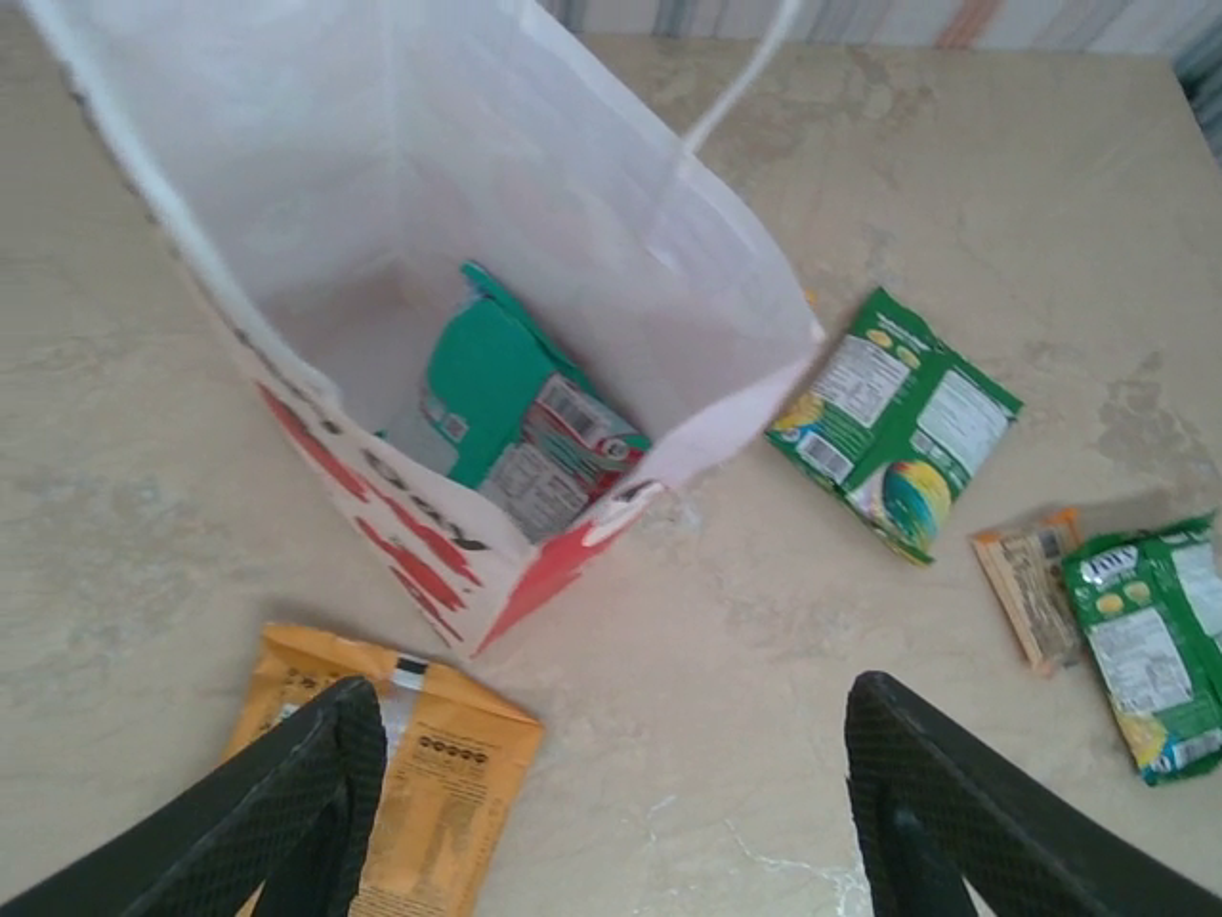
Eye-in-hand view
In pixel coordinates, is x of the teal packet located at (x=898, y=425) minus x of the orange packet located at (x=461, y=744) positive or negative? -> positive
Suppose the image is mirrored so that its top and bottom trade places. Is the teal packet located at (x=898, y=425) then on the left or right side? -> right
